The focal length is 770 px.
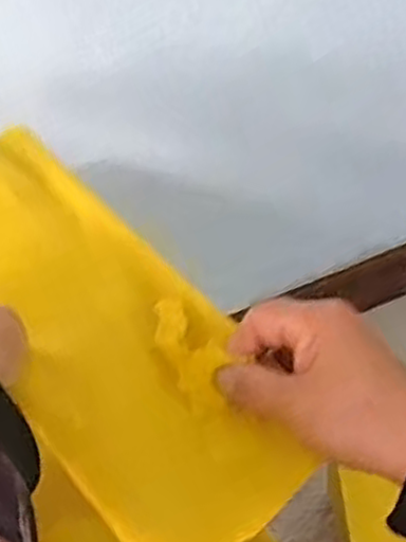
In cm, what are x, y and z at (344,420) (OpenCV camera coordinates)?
(6.4, 6.8, 34.7)

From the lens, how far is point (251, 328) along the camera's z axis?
0.390m

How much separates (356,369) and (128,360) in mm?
127

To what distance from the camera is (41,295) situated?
1.417 ft

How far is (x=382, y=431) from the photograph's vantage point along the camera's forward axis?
34.0 cm

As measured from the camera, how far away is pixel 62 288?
43.7cm

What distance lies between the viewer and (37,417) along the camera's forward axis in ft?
1.277

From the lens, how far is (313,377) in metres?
0.353

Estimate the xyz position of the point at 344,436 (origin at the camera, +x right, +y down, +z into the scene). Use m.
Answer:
(0.065, 0.075, 0.346)

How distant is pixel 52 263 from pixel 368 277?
0.819 m

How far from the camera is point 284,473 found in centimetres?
36.4

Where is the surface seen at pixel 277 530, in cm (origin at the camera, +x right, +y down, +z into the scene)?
(9.6, 33.0, 94.6)

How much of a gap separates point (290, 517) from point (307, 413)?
2.119ft

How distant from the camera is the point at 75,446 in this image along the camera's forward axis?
14.97 inches

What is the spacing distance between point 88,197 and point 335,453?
0.235 metres

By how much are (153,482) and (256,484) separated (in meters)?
0.051

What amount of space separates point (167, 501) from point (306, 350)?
0.099m

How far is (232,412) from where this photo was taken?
38.7cm
